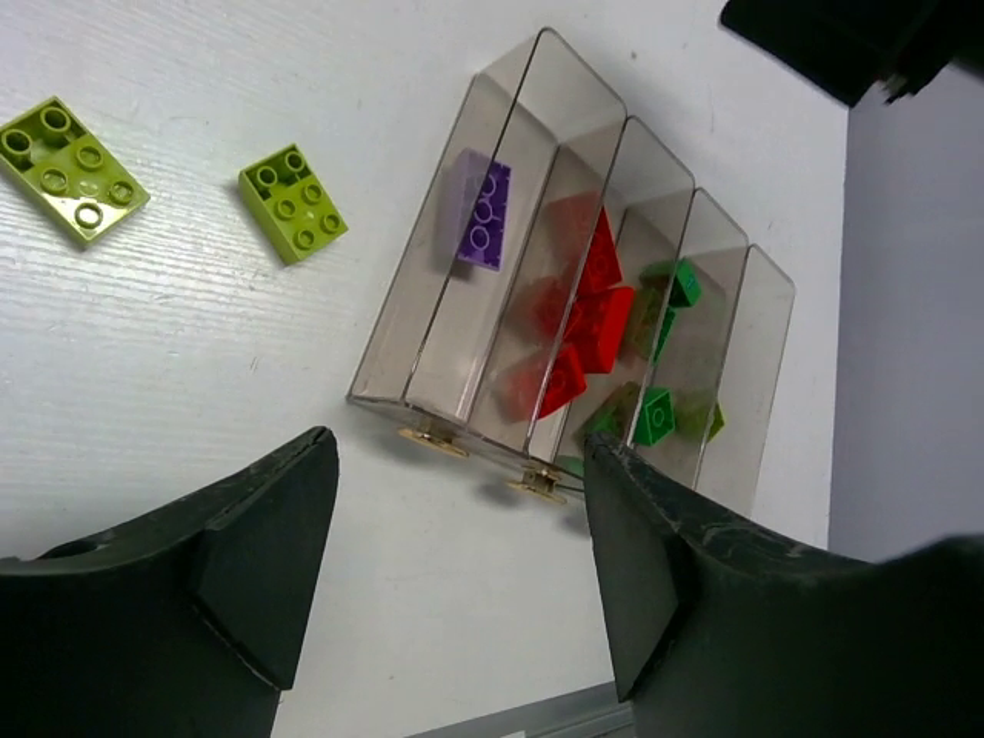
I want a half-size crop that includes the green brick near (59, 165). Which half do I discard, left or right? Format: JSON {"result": "right"}
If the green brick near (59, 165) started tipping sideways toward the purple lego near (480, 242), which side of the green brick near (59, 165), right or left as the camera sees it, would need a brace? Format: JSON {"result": "right"}
